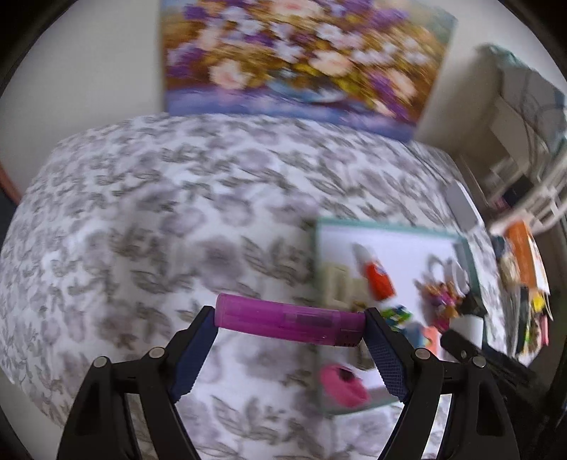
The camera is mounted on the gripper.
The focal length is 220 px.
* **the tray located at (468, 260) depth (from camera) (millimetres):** 286
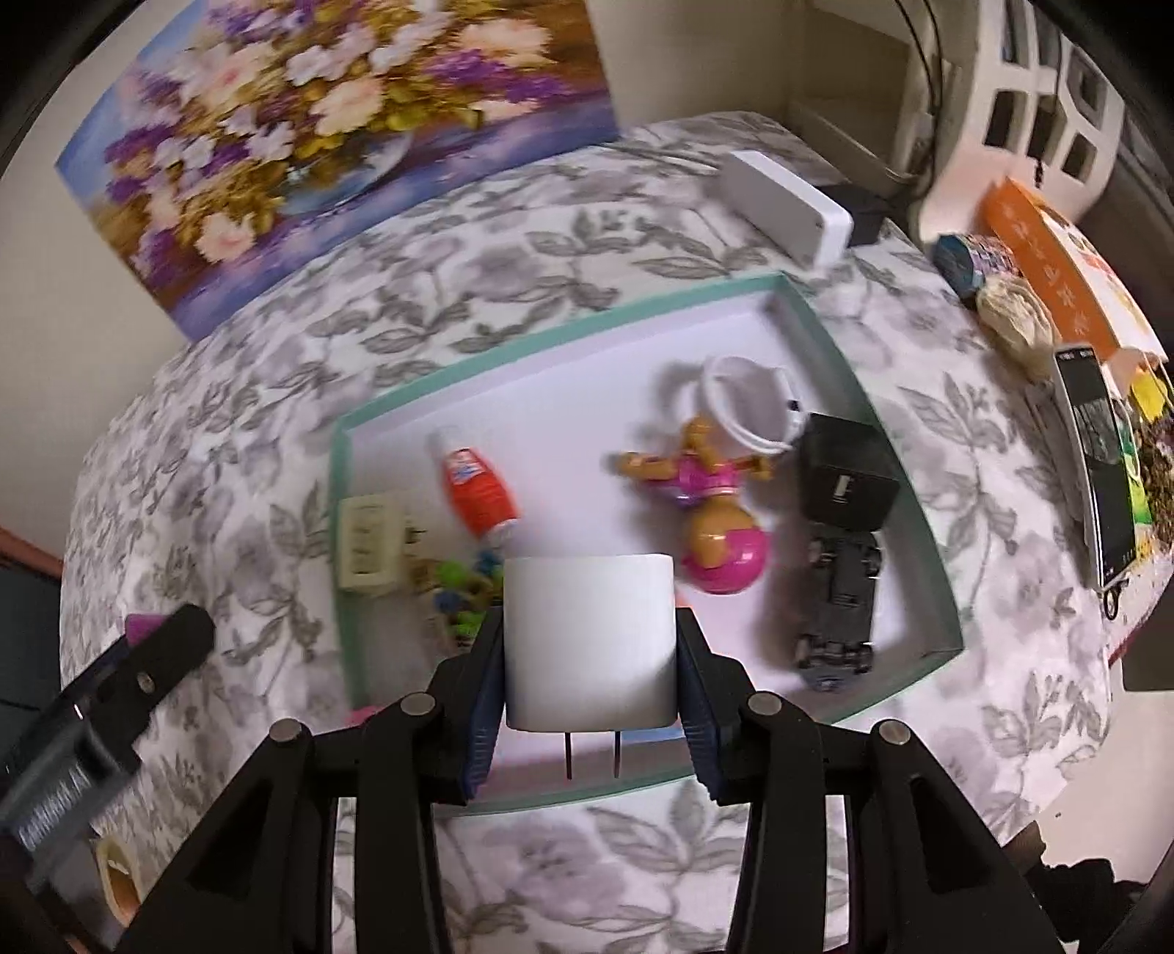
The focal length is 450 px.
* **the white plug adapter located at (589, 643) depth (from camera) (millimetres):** 95
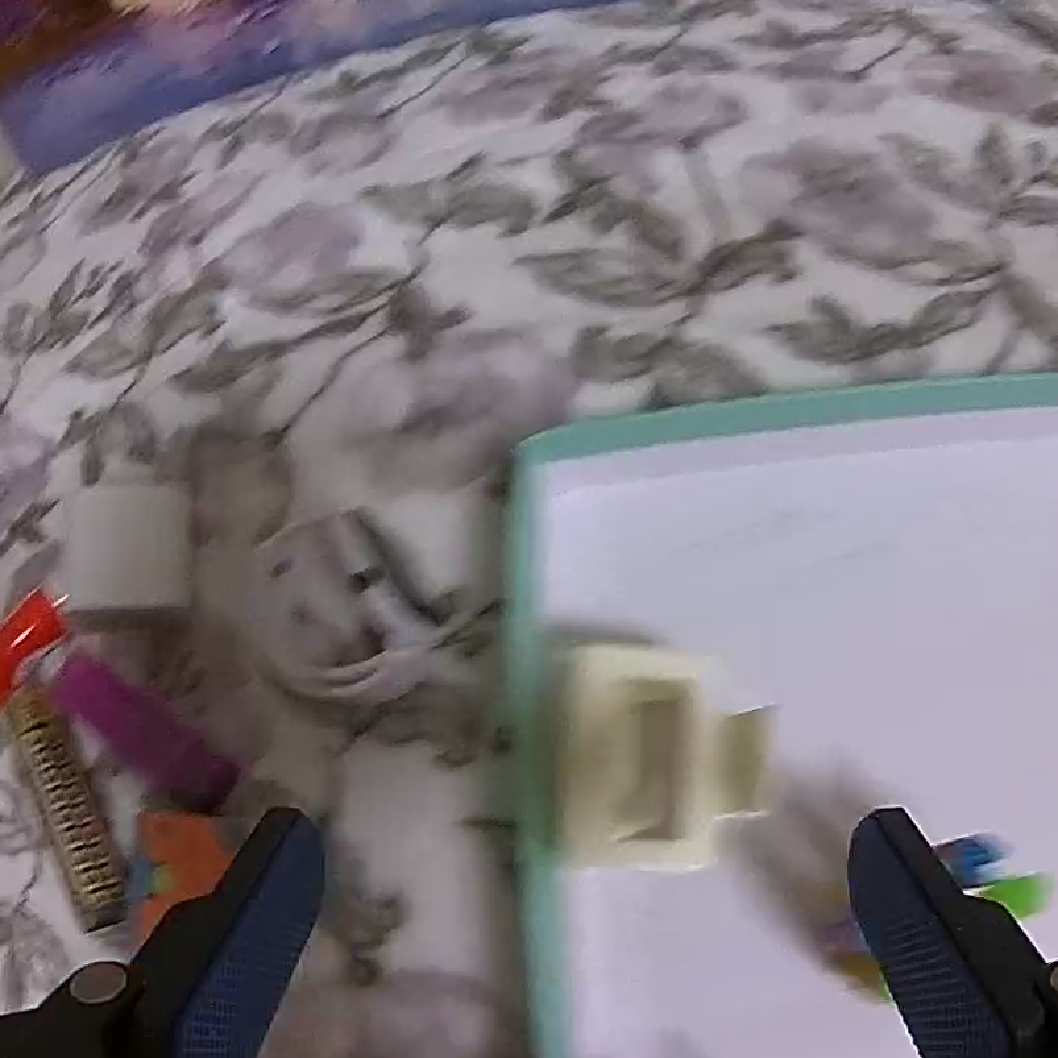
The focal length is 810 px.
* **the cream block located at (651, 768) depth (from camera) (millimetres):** 178
